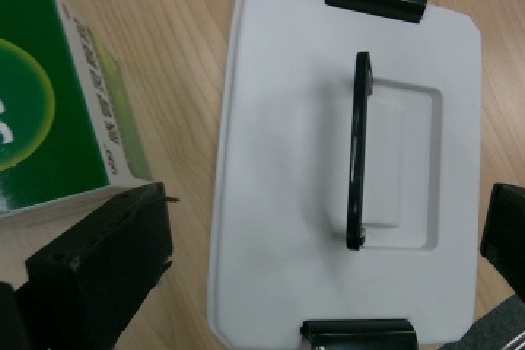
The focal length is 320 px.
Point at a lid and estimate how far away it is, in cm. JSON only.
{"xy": [283, 181], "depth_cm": 18.8}
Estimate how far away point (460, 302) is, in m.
0.208
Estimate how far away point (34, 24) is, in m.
0.123
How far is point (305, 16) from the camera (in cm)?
19.8
